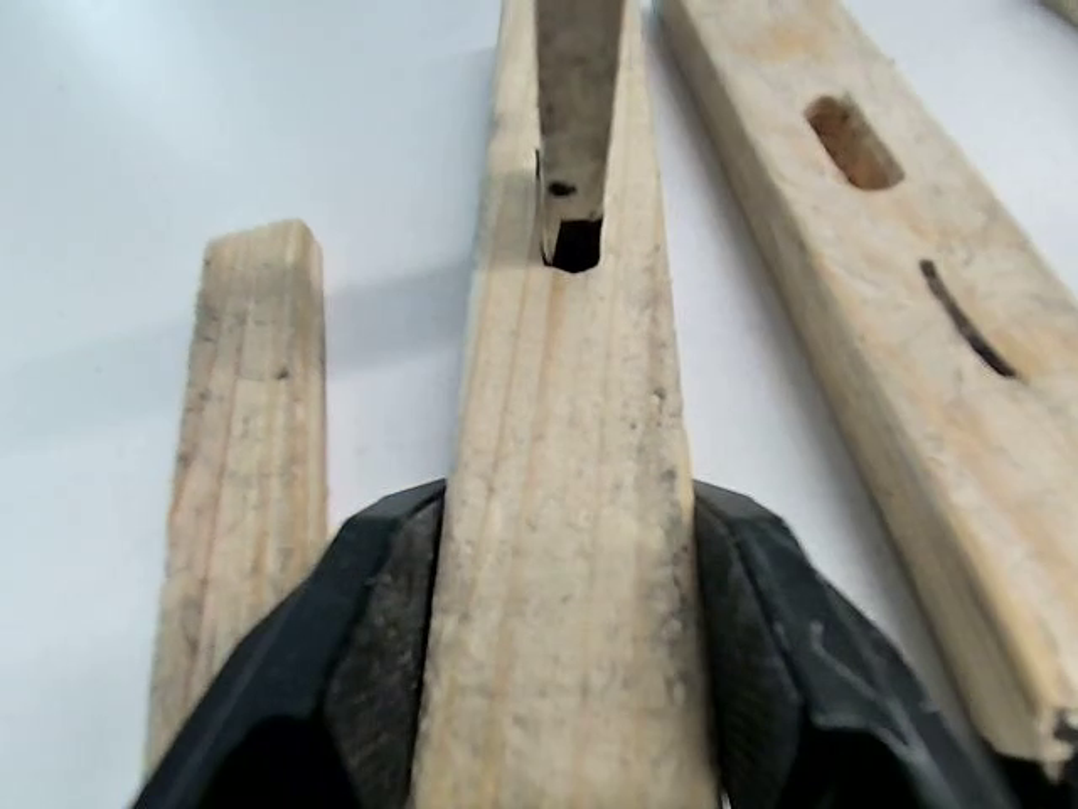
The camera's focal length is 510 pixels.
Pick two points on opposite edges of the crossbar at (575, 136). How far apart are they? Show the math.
Physical size ≈ 1.0 cm
Edges: (539, 136), (610, 136)
Apparent size = 610 − 539 = 71 px
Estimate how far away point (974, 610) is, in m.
0.074
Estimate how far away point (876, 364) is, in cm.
9.0
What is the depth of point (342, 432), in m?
0.115
